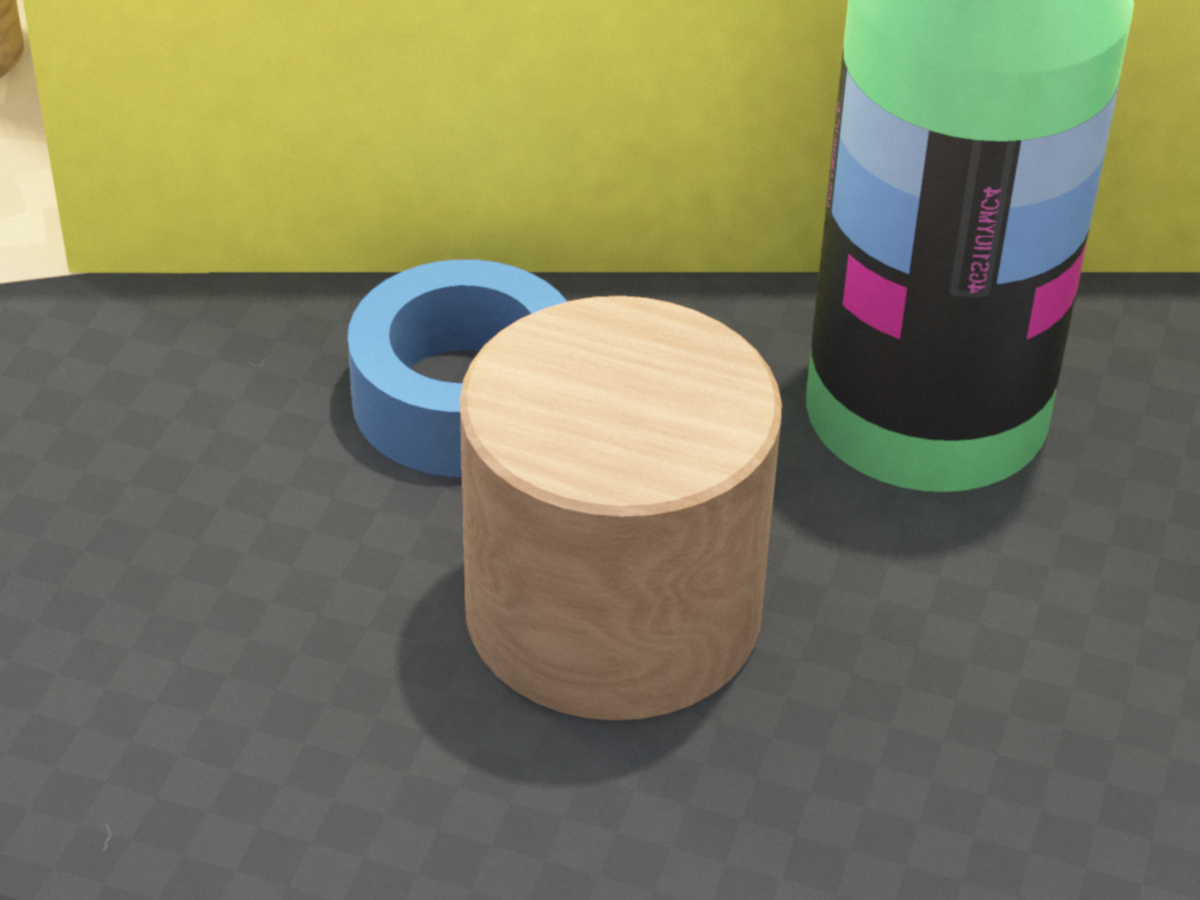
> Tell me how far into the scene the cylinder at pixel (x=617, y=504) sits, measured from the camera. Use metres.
0.435
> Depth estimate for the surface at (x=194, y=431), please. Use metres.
0.531
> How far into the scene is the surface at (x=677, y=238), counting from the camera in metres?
0.566
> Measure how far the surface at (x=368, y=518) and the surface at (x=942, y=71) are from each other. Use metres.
0.153
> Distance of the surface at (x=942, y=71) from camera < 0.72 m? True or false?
true
